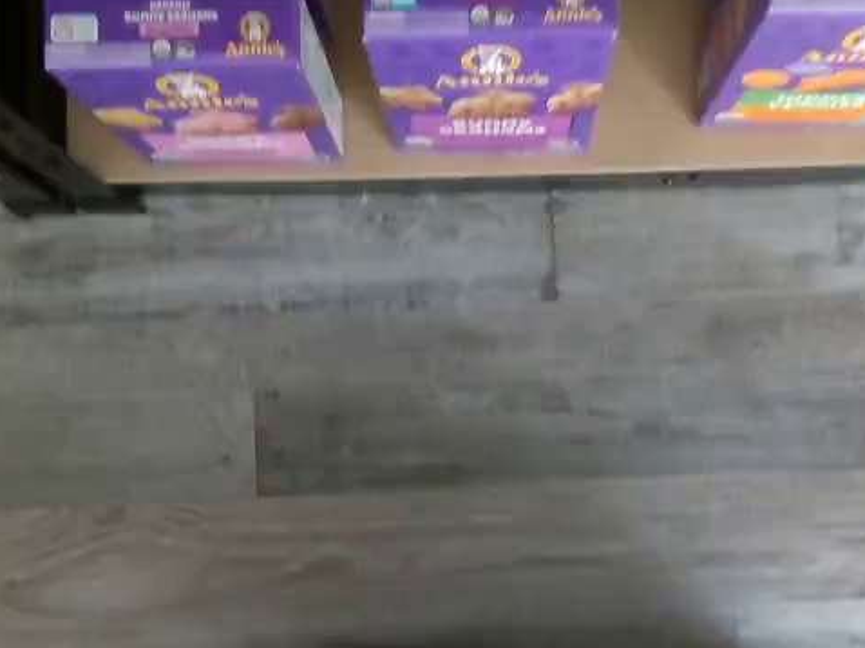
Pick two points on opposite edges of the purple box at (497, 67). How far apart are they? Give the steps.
True span ≈ 13.6 cm
Edges: (373, 67), (608, 67)
Span in pixels = 608 − 373 = 235 px
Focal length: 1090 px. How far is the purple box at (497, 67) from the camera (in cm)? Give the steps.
Distance = focal length × true span ÷ span in pixels = 1090 × 13.6 ÷ 235 = 63.1 cm
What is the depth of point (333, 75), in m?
0.793
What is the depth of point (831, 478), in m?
0.845
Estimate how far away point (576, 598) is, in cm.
83.8
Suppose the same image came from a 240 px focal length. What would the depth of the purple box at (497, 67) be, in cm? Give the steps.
Distance = focal length × true span ÷ span in pixels = 240 × 13.6 ÷ 235 = 13.9 cm
